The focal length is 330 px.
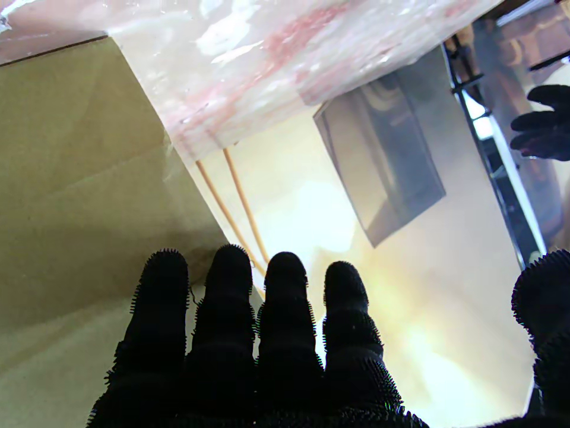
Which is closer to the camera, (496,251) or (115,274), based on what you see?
(115,274)

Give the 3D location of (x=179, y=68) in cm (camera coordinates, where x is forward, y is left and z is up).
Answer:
(22.3, 7.2, 10.0)

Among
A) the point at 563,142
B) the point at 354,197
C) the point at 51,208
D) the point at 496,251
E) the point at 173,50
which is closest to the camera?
the point at 51,208

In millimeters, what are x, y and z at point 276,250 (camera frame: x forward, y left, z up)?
(706, 17, -80)

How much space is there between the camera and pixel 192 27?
0.606ft

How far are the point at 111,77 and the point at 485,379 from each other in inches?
47.85

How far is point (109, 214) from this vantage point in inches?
5.68

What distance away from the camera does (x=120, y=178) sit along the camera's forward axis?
0.148 metres

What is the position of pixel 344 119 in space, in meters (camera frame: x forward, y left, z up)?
(0.824, -0.149, 0.239)

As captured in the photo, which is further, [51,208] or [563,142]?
[563,142]

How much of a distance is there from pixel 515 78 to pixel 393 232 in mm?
1207

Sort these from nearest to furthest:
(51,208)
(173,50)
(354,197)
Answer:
(51,208) < (173,50) < (354,197)

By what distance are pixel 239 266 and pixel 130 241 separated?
59 millimetres

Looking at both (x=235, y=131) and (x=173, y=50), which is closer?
(x=173, y=50)

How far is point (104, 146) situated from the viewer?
146mm

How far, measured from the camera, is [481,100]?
4.423ft

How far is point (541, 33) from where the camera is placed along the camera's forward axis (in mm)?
1680

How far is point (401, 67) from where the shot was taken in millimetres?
913

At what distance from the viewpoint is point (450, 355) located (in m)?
0.917

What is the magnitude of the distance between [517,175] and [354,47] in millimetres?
1312

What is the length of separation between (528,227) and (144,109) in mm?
1645

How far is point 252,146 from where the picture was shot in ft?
2.315

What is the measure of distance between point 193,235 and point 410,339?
2.799 ft
